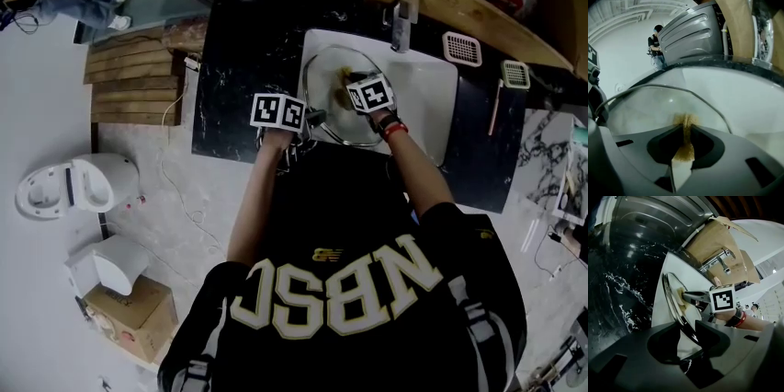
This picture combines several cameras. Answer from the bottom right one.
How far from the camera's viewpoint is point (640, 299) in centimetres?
6.7

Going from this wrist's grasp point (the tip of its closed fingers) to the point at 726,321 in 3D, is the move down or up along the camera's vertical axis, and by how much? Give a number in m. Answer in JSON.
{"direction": "down", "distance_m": 0.044}

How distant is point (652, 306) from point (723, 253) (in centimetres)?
35.7

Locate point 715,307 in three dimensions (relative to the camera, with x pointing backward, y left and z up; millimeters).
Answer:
(-150, -81, -37)

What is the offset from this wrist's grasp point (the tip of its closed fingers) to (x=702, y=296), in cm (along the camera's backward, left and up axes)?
(-9.4, -5.1, 4.5)

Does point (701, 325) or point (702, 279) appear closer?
point (701, 325)

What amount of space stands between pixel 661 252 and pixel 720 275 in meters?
0.47

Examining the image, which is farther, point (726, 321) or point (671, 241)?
point (671, 241)

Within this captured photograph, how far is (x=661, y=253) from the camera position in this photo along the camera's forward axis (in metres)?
0.13

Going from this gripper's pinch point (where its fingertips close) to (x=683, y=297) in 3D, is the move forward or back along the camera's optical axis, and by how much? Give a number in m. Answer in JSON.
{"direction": "forward", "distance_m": 0.122}

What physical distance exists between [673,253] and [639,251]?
0.14 m

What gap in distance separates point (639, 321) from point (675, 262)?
24.4 cm

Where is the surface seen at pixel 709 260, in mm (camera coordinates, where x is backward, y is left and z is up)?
(-282, -131, 190)

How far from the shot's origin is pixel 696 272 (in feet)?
0.97

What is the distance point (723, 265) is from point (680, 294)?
0.742 feet

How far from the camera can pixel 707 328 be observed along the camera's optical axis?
0.216 ft

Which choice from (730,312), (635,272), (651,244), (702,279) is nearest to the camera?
(635,272)

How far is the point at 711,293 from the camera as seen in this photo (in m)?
0.15

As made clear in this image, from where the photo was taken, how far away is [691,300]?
0.21m

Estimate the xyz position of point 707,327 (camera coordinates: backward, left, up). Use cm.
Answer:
(-6.9, -2.8, -4.4)

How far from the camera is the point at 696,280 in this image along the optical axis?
0.33 meters

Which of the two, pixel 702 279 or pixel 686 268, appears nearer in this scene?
pixel 686 268

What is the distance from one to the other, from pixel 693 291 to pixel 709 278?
0.15m

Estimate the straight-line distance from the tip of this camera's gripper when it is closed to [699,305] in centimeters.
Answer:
9.5

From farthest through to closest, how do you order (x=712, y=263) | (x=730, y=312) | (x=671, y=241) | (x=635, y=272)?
(x=712, y=263) → (x=671, y=241) → (x=730, y=312) → (x=635, y=272)

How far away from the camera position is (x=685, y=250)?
25.2 cm

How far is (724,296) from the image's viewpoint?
0.13 metres
